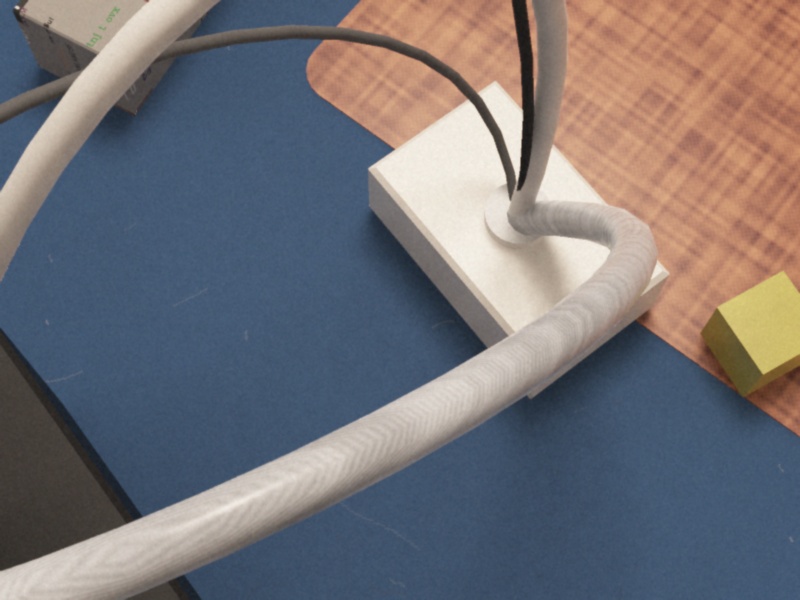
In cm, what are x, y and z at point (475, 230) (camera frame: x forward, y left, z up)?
(45.6, -2.5, 2.3)

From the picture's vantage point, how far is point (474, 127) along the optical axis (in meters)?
0.469

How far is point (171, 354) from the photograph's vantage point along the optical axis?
1.566 ft

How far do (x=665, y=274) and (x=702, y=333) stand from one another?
0.038 meters

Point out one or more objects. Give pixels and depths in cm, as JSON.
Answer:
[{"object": "block", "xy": [757, 333], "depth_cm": 45.2}]

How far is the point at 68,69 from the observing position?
50.2 cm

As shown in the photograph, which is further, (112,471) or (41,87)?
(112,471)

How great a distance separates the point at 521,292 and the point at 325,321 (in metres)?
0.076

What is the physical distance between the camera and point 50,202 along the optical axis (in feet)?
1.632

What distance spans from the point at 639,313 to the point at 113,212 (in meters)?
0.194

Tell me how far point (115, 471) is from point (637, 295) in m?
0.223

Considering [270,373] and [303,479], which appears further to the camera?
[270,373]

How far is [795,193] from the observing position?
0.500 m

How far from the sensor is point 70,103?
23.7 cm

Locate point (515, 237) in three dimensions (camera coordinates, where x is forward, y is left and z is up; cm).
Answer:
(44.9, -3.8, 2.1)

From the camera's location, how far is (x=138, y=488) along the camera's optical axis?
460mm

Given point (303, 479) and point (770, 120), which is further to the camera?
point (770, 120)

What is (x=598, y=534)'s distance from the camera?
1.496ft
